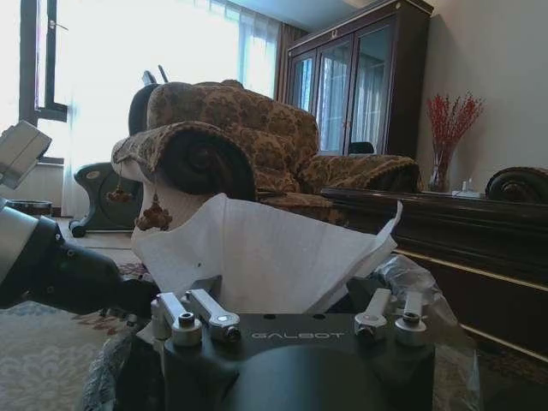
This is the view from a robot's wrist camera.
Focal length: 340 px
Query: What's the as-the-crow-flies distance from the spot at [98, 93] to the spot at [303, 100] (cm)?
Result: It comes to 206.7cm.
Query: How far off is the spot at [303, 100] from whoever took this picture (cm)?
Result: I'd say 374.1cm.
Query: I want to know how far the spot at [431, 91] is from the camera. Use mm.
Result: Looks like 2852mm.
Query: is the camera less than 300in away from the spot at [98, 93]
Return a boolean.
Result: True
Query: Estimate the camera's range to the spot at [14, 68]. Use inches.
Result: 106.2in or so.
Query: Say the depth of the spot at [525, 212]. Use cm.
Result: The spot at [525, 212] sits about 42.7cm away.
